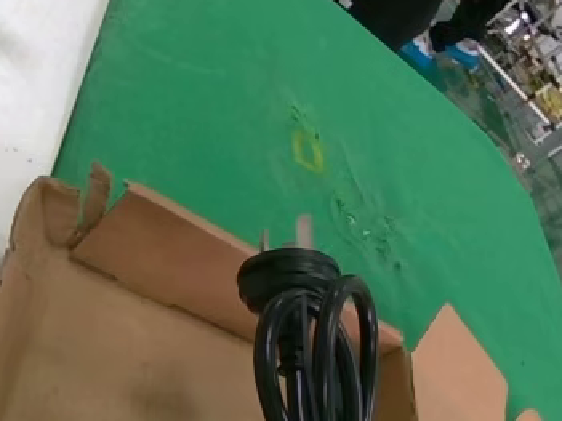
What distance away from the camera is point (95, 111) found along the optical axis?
0.35m

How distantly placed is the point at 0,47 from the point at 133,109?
0.253 feet

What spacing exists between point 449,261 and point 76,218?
1.247 feet

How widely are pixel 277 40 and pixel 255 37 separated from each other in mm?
33

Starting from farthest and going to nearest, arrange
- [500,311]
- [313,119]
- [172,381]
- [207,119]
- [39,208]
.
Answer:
[500,311] > [313,119] > [207,119] > [172,381] > [39,208]

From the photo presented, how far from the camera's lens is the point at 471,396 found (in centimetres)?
39.4

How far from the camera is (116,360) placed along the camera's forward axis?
26.7cm

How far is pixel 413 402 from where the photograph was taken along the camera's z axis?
0.32m

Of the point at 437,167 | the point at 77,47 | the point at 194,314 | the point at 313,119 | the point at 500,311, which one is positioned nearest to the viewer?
the point at 194,314

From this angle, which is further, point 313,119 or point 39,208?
point 313,119

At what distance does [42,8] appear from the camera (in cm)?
37.9

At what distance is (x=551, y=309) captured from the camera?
664 millimetres

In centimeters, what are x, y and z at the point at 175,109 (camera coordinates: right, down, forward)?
(-6.7, -6.3, 40.3)

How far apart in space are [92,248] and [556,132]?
497.9 cm

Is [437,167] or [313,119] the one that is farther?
[437,167]

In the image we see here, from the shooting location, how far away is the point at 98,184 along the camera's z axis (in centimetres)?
26.1

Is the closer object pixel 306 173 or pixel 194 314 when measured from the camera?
pixel 194 314

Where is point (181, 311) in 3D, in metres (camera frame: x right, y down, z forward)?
(-0.049, 0.050, 0.307)

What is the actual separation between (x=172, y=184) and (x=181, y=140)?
41 mm

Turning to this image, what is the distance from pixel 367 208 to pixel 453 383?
17.5 centimetres

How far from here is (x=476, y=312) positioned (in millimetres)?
540

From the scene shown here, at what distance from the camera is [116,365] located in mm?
266

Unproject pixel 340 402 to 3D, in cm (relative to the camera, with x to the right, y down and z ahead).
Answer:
(1.4, 4.6, 14.9)
